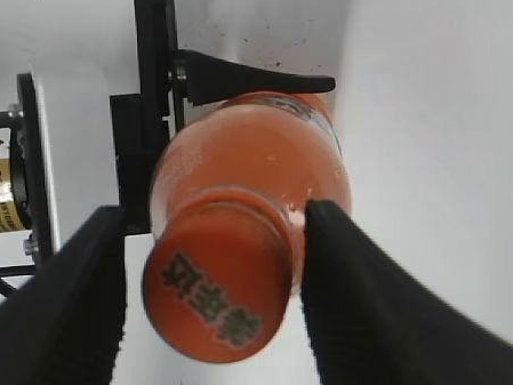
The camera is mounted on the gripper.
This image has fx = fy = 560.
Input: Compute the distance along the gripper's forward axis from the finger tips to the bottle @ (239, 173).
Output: It's 0.5 in.
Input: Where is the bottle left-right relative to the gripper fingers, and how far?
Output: Probably 0.2 in to the right.
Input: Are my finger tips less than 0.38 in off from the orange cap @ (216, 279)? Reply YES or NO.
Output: NO.
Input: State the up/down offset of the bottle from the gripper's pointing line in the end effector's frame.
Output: Roughly 0.4 in up.
